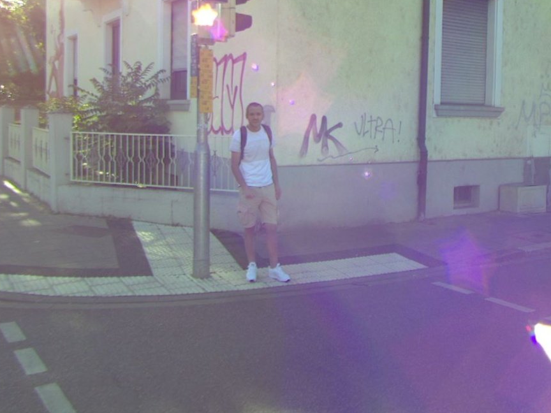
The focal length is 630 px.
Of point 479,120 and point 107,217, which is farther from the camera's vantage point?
point 479,120

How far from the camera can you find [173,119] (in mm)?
11081

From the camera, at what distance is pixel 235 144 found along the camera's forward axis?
6.21 m

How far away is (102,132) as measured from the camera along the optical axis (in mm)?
9631

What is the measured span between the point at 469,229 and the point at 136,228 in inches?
173

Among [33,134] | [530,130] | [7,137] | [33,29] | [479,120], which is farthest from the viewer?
[33,29]

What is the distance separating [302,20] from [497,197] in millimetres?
4512

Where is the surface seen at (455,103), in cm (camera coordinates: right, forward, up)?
(278, 944, 151)

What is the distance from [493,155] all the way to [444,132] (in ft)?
3.85

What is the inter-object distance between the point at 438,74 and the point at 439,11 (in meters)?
0.92

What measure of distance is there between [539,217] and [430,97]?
2409mm

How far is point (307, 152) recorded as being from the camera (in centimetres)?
833

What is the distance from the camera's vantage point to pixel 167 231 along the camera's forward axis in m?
8.16

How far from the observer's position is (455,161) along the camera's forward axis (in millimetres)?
9634

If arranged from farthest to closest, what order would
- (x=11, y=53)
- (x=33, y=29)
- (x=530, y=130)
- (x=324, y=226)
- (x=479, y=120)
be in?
(x=11, y=53)
(x=33, y=29)
(x=530, y=130)
(x=479, y=120)
(x=324, y=226)

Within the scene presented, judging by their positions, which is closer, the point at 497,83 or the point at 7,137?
the point at 497,83

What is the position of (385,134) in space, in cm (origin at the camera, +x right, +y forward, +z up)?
(160, 897, 100)

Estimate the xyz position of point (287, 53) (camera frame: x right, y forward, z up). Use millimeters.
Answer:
(164, 8010, 1884)

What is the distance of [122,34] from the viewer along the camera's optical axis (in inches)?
524

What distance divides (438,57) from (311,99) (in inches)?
93.9

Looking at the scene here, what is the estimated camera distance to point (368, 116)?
8.76 meters

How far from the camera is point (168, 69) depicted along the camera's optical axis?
11.4m

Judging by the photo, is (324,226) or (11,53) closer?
(324,226)
